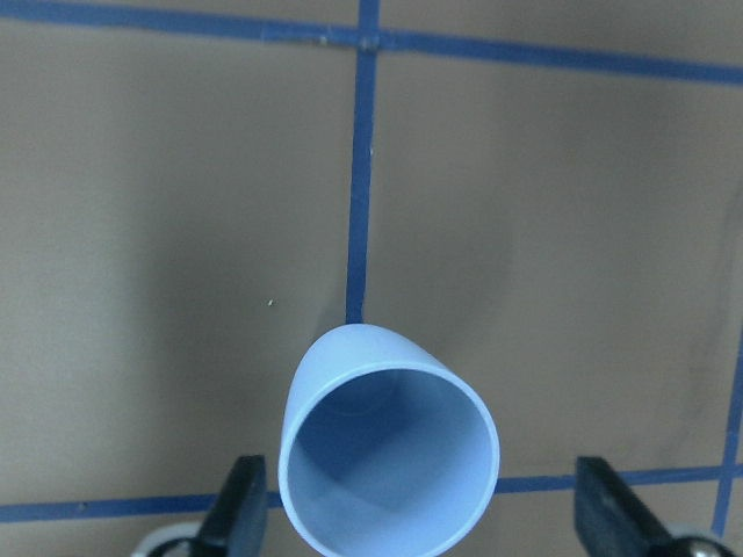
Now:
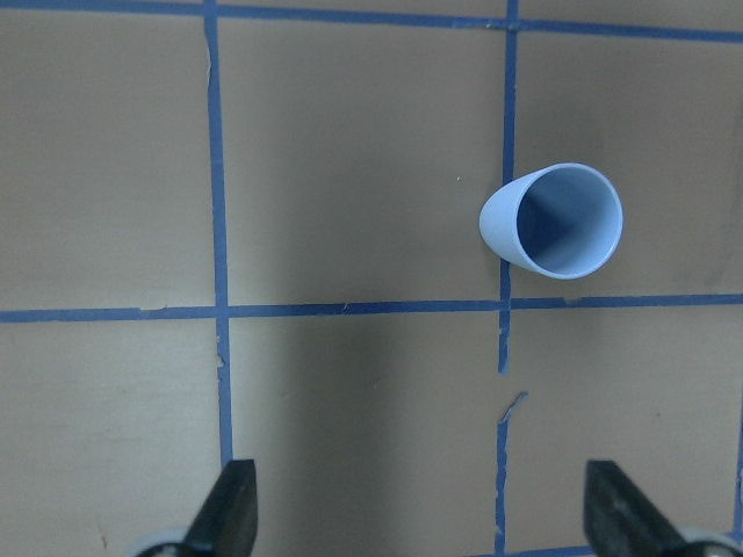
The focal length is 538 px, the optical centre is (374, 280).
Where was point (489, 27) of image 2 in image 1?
[326, 42]
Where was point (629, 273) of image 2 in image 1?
[546, 442]
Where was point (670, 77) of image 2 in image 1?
[633, 141]
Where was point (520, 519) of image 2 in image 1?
out of view
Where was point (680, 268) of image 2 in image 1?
[624, 434]
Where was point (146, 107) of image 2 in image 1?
out of view
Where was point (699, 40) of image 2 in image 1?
[685, 82]
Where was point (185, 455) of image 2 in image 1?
out of view
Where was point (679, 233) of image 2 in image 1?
[627, 384]
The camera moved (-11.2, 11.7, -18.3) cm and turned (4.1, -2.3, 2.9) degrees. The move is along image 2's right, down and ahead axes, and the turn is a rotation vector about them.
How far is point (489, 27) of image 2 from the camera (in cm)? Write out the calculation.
Match in image 1: (326, 42)
Lens distortion: small
Without the rotation = (326, 42) rotated by (-4.1, 2.3, -2.9) degrees = (338, 89)
Shift in x = 338 - 489 = -151 px
Pixels from centre = 338 - 374 = -36 px
Depth = (focal length · move right - pixels from centre · move ahead) / shift = (538 · (-11.2) - (-36) · (-18.3)) / (-151) = (-6025.6 - 658.8) / (-151) = -6684.4 / (-151) = 44.3 cm
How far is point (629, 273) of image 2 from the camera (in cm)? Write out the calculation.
Match in image 1: (546, 442)
Lens distortion: small
Without the rotation = (546, 442) rotated by (-4.1, 2.3, -2.9) degrees = (584, 478)
Shift in y = 478 - 273 = 205 px
Pixels from centre = 478 - 280 = 198 px
Depth = (focal length · move down - pixels from centre · move ahead) / shift = (538 · 11.7 - 198 · (-18.3)) / 205 = (6294.6 - (-3623.4)) / 205 = 9918 / 205 = 48.4 cm
